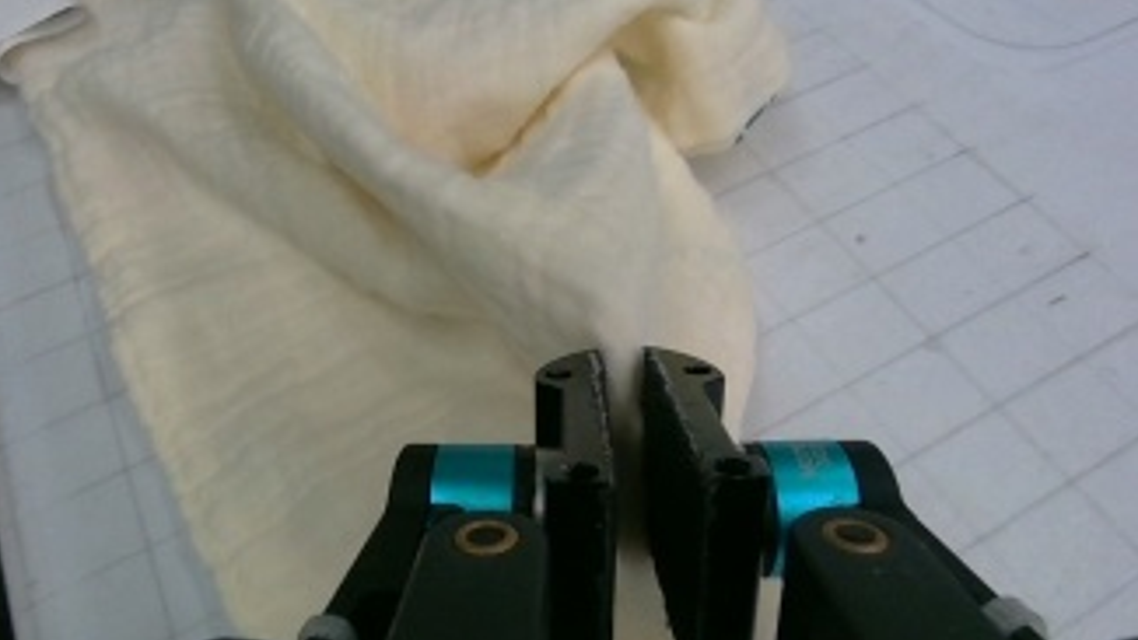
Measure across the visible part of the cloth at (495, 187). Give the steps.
Physical size ≈ 17.7 cm
Opposite edges: (114, 329), (784, 81)
Size in the image = √((784 - 114)² + (329 - 81)²) = 714 px
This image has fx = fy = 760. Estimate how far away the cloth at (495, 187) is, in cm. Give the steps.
Depth = focal length · physical size / size in the image = 760 · 17.7 / 714 = 18.8 cm
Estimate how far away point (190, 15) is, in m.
0.223
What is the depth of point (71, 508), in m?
0.156
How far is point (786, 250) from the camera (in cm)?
18.0
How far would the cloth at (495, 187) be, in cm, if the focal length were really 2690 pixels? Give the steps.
Depth = focal length · physical size / size in the image = 2690 · 17.7 / 714 = 66.7 cm
